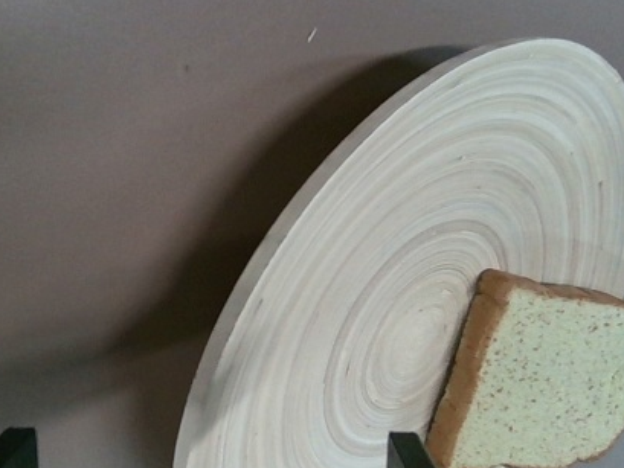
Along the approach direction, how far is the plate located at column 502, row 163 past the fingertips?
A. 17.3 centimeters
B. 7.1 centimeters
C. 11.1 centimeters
C. 11.1 centimeters
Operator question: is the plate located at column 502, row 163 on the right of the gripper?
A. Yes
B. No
A. Yes
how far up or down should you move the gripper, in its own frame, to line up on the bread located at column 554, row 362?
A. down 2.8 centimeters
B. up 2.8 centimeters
A. down 2.8 centimeters
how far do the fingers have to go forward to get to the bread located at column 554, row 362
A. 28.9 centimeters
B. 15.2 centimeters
B. 15.2 centimeters
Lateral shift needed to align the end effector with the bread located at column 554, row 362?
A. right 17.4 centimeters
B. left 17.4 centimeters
A. right 17.4 centimeters
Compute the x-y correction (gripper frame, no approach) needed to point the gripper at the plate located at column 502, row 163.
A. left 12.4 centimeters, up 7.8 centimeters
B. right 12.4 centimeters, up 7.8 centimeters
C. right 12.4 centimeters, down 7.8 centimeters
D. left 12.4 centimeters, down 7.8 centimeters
B. right 12.4 centimeters, up 7.8 centimeters
